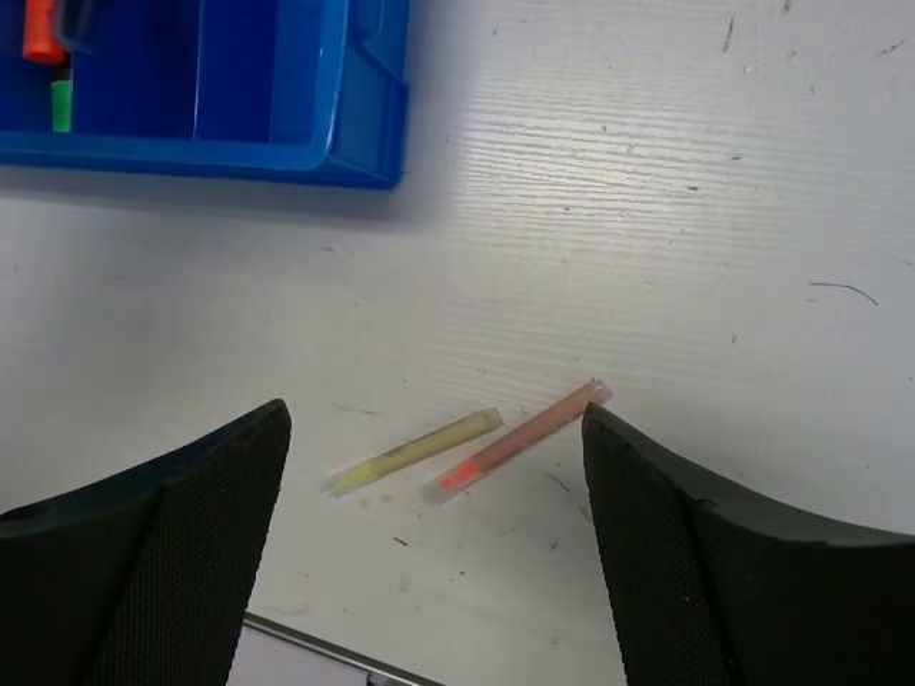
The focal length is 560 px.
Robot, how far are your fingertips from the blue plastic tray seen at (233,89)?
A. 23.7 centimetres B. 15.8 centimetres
A. 23.7 centimetres
